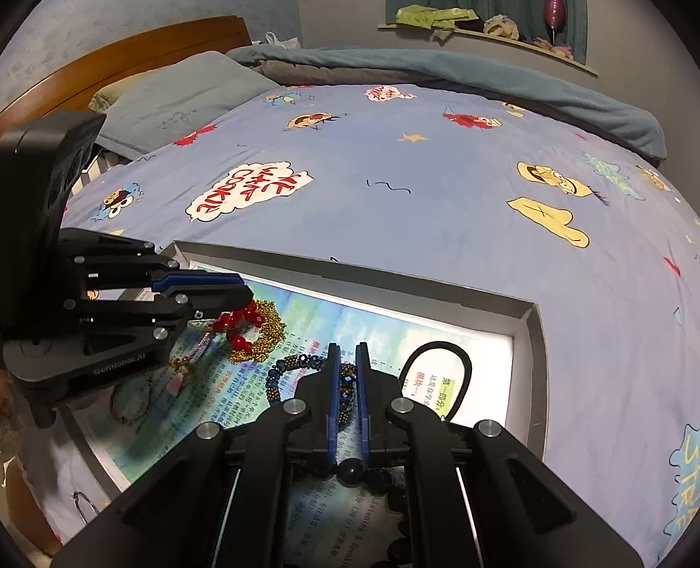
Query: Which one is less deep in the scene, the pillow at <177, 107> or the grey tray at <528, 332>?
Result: The grey tray
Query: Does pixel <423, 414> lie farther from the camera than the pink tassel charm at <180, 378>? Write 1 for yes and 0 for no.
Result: 0
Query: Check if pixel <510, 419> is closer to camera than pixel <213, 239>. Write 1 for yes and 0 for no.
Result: 1
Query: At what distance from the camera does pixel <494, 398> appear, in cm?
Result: 12.9 centimetres
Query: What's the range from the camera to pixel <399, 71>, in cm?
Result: 74.6 centimetres
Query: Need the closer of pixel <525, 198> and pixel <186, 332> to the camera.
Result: Pixel <186, 332>
